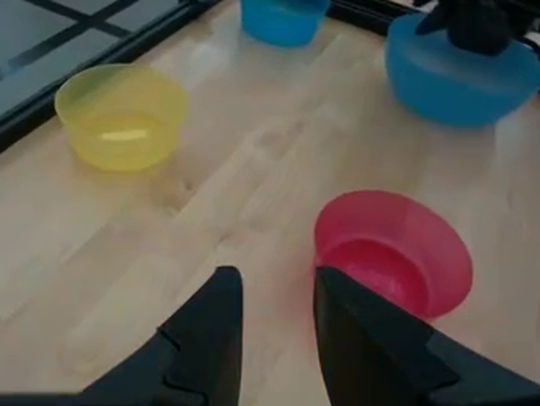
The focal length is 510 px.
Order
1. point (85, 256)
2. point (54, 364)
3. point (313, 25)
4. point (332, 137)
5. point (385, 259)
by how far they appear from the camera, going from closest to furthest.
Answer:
point (54, 364) → point (85, 256) → point (385, 259) → point (332, 137) → point (313, 25)

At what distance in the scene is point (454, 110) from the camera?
0.559 meters

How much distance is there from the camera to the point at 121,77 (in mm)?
504

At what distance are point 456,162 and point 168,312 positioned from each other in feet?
1.142

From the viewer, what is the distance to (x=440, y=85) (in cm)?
54.8

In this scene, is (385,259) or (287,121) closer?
(385,259)

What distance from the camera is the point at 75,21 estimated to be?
6.725 feet

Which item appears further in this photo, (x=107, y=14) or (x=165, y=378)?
(x=107, y=14)

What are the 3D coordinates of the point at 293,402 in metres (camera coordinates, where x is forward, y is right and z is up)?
(0.336, 0.015, -0.131)

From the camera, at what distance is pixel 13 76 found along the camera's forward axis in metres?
1.734

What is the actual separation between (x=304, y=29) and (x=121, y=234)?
388 millimetres

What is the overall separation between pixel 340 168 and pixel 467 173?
13.7 cm

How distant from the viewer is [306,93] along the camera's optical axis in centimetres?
59.2

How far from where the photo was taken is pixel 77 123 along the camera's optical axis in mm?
465

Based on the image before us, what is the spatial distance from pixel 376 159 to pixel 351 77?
0.152m

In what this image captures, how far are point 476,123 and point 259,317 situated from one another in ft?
1.154

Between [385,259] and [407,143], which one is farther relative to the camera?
[407,143]

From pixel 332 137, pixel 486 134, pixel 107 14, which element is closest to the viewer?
pixel 332 137

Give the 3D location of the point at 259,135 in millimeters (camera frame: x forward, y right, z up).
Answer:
(524, -12, 70)

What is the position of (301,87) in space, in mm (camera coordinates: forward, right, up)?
(602, 36, 137)

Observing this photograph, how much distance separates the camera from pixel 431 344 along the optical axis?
7.2cm

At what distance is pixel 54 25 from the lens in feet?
6.579

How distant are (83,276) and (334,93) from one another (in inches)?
14.32
